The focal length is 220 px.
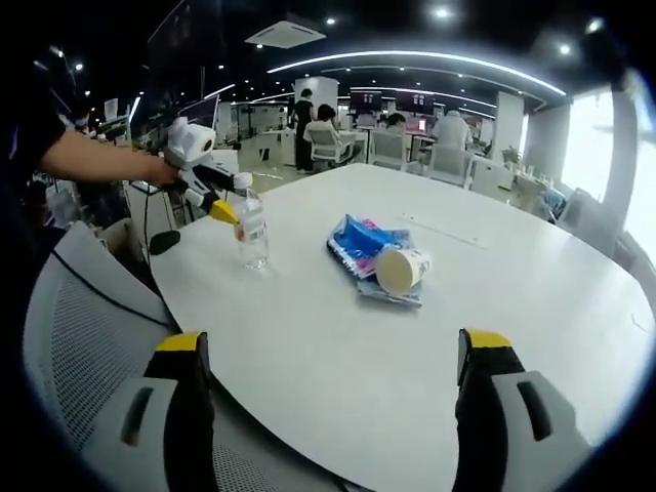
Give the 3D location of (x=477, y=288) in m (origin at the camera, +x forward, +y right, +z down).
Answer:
(0.353, 0.288, 0.093)

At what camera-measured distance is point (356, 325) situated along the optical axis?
0.297 metres

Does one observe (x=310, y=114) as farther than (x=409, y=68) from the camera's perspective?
No

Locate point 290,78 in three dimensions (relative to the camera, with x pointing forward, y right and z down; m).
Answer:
(4.739, -1.155, -4.580)

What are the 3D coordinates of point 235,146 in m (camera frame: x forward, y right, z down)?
(5.132, -2.655, -2.630)

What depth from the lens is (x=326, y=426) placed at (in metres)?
0.169

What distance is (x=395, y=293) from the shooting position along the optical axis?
0.316 m

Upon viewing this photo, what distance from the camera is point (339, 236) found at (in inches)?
17.48

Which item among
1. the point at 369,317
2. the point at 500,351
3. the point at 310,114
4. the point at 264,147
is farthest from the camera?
the point at 264,147

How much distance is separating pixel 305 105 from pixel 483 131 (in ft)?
14.762

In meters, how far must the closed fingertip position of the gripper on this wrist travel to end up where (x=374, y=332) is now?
0.182

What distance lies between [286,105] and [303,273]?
19.785 feet

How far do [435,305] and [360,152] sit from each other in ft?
11.943

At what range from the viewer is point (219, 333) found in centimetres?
26.7

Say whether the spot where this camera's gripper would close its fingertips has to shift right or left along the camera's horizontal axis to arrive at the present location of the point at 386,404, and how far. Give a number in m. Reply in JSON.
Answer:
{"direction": "right", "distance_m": 0.052}

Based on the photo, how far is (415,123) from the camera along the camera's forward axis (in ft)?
9.156

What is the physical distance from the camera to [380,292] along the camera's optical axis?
0.330 metres

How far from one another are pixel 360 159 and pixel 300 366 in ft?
11.811

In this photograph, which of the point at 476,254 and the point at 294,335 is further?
the point at 476,254

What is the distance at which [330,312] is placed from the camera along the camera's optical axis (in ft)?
1.044

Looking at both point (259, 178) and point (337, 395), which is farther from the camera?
point (259, 178)

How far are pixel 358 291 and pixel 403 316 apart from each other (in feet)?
0.287

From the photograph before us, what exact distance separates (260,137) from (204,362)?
5.894 metres

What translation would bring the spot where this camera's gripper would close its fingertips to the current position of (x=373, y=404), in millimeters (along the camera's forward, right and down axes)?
(65, 36, 131)

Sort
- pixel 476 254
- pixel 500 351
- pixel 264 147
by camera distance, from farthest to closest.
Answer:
pixel 264 147 → pixel 476 254 → pixel 500 351

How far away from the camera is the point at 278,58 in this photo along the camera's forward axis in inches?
145.44

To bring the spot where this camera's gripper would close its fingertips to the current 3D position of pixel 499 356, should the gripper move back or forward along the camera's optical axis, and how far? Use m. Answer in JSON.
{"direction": "back", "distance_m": 0.070}
